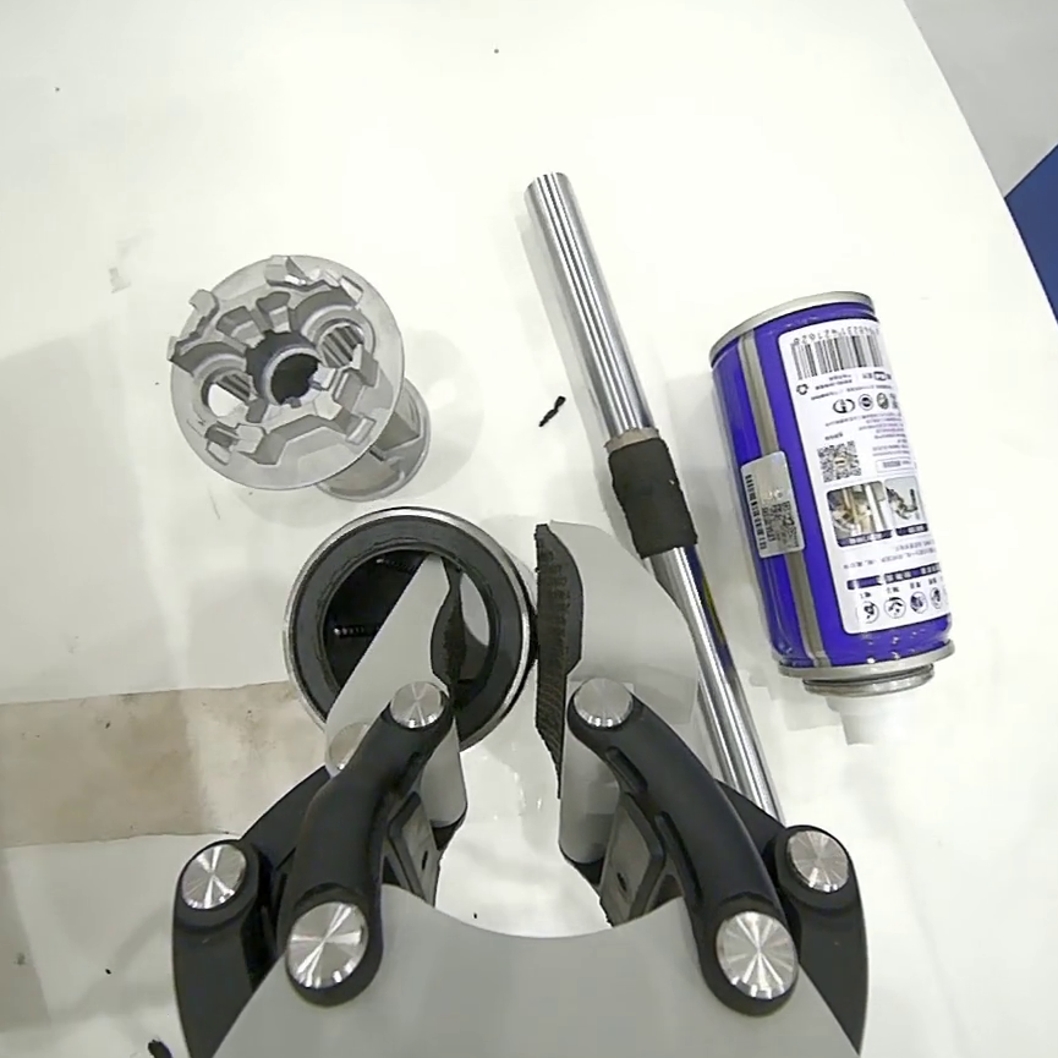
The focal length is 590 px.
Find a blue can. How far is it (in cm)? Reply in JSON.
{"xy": [836, 484], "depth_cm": 13.6}
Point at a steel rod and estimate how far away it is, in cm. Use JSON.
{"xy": [597, 336], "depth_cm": 17.3}
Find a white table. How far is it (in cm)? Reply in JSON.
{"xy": [182, 104], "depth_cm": 20.4}
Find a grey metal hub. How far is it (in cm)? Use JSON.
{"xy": [285, 378], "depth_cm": 14.7}
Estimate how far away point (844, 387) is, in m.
0.14
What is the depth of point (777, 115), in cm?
18.8
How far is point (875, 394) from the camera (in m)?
0.14
